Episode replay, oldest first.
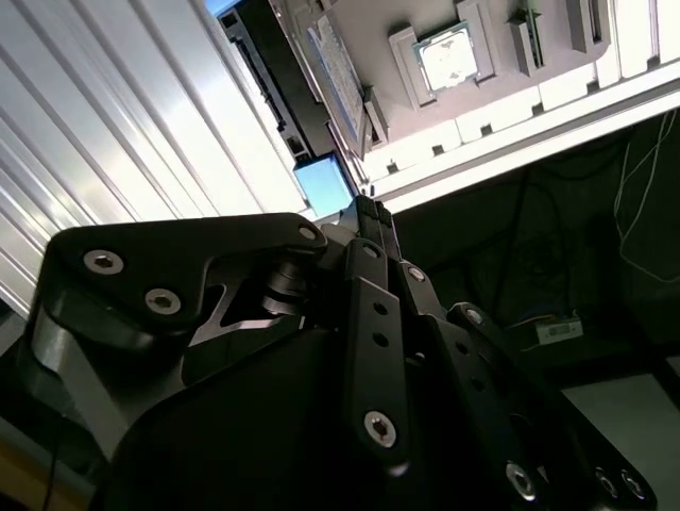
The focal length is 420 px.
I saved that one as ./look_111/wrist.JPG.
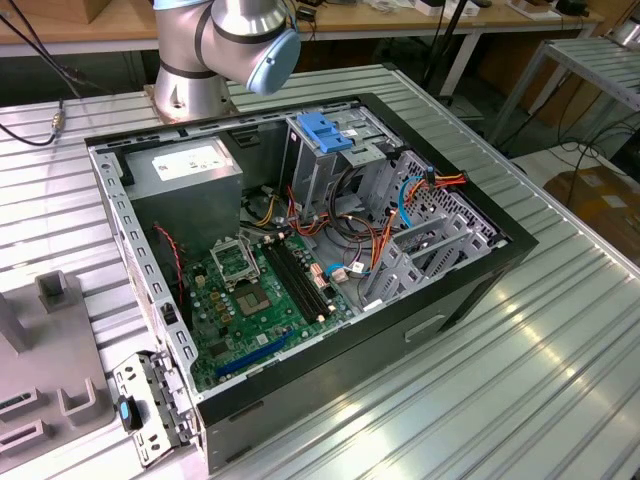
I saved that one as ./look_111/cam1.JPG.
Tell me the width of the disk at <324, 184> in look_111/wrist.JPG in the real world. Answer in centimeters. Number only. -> 2.1
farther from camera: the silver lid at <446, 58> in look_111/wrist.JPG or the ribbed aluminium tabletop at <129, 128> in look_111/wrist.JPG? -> ribbed aluminium tabletop
